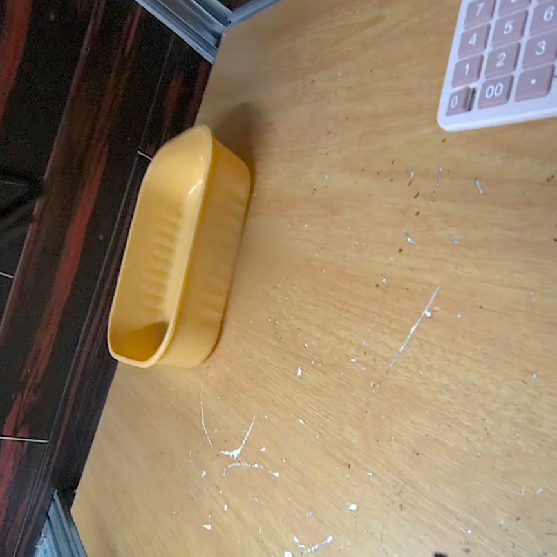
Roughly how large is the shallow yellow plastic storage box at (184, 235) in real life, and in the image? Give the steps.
Actual size ≈ 22.7 cm
Edge pixels: (155, 363), (210, 129)
Size in pixels = √((210 - 155)² + (363 - 129)²) = 240 px
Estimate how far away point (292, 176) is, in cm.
42.0
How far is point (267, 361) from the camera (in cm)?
39.0
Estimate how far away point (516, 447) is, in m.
0.225
